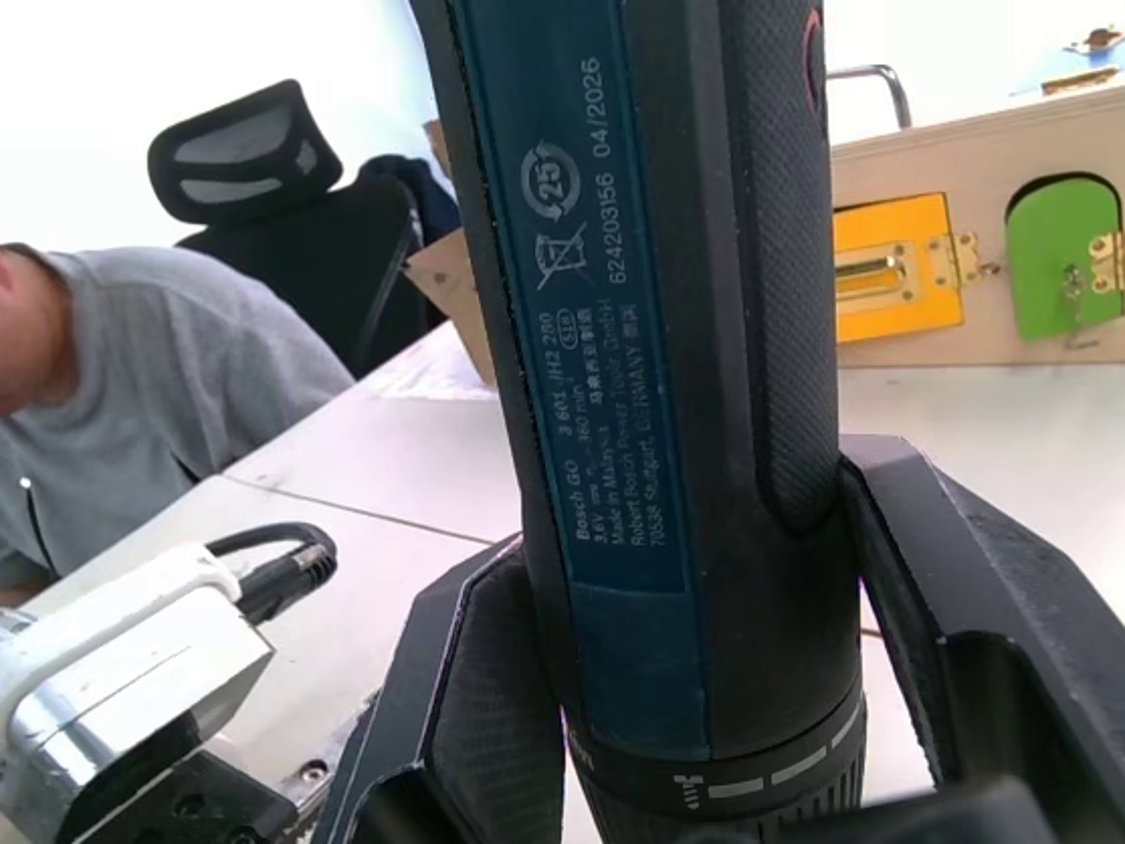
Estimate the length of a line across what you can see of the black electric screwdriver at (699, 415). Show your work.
Real size: about 3.1 cm
Opposite edges: (508, 428), (837, 407)
Size in the image = sqrt((837 - 508)^2 + (428 - 407)^2) = 330 px
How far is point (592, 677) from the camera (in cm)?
8.0
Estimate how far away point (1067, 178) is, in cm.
31.8
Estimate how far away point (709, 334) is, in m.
0.065
